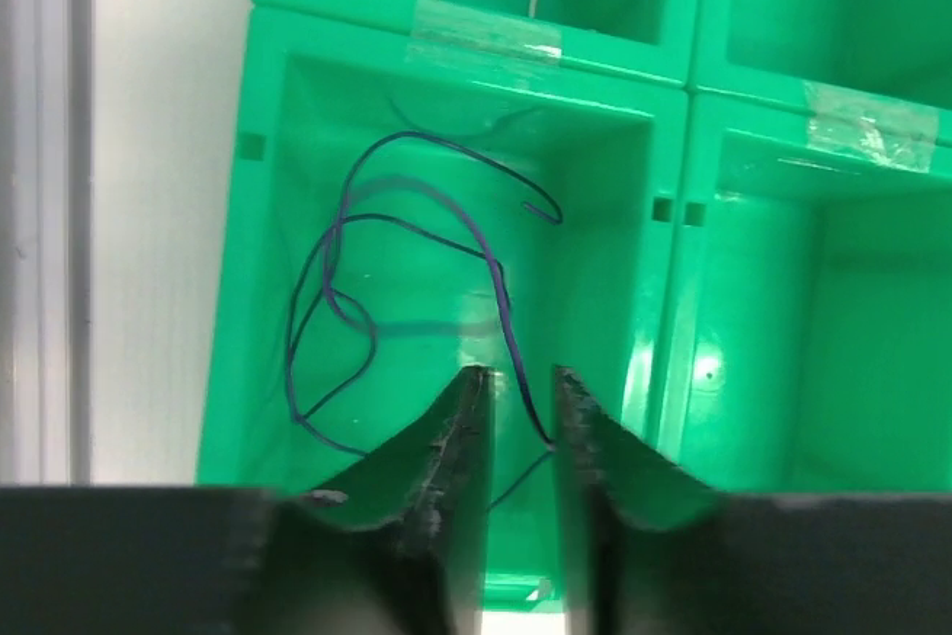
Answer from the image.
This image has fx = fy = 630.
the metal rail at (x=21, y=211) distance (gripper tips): 22 cm
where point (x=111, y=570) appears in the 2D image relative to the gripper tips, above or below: Below
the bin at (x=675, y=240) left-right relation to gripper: Right
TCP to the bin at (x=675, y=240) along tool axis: 5 cm
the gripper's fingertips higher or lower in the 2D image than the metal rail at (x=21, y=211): Lower
